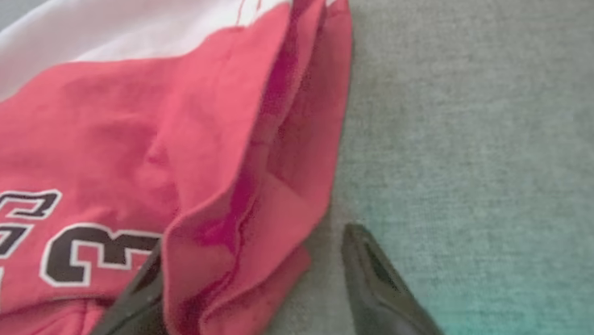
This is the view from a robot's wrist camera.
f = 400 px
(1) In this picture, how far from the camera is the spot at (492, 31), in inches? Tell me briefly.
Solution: The distance from the camera to the spot at (492, 31) is 5.1 in.
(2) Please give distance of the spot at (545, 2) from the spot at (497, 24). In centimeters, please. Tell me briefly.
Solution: The spot at (497, 24) lies at a distance from the spot at (545, 2) of about 1.7 cm.
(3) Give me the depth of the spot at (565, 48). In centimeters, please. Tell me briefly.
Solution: The spot at (565, 48) appears at a camera distance of 12.0 cm.
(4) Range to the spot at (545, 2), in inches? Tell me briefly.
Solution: From the lens, the spot at (545, 2) is about 5.2 in away.
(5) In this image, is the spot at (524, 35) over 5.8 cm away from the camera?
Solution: Yes
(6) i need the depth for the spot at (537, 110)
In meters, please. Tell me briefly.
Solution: In this image, the depth of the spot at (537, 110) is roughly 0.111 m.
